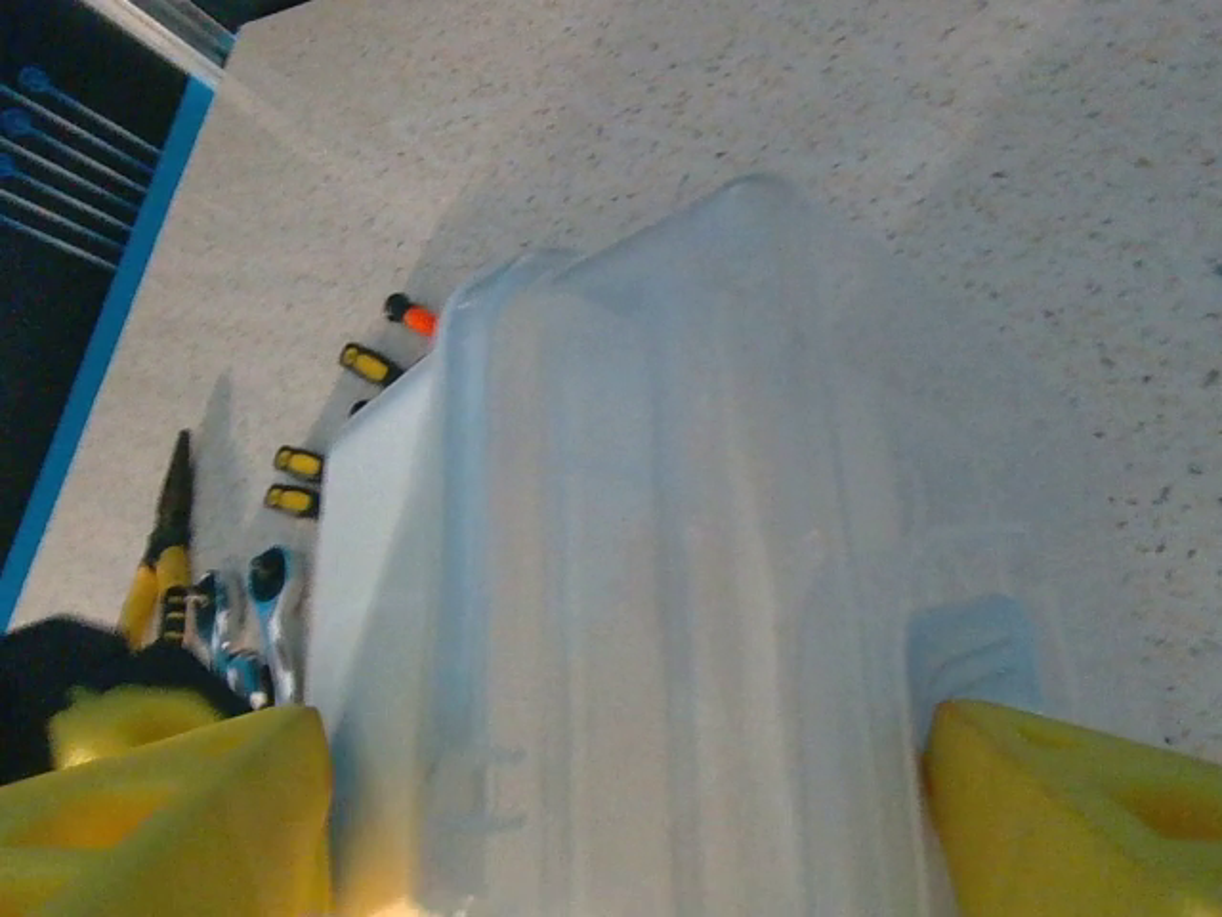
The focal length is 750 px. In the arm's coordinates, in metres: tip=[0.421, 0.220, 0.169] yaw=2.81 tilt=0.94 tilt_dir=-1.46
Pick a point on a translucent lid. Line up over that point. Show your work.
Translucent lid: at (707, 755)
Going straight down, the gripper lands at: (624, 743)
Offset right in the picture ≈ 0.009 m
Offset up in the picture ≈ -0.001 m
Picture right, in the arm's axes = (cos(yaw), sin(yaw)) = (cos(2.81), sin(2.81)) = (-0.946, 0.326)
Picture up, in the arm's axes = (-sin(yaw), cos(yaw)) = (-0.326, -0.946)
Move = offset right × picture right + offset up × picture up = 0.009 × (-0.946, 0.326) + (-0.001) × (-0.326, -0.946) = (-0.008, 0.004) m
Target = tip + move = (0.421, 0.220) + (-0.008, 0.004) = (0.413, 0.224) m
Distance to move = √((-0.008)² + 0.004²) = 0.009 m
Lined up to begin with (within 0.02 m)? 0.009 < 0.02, so yes
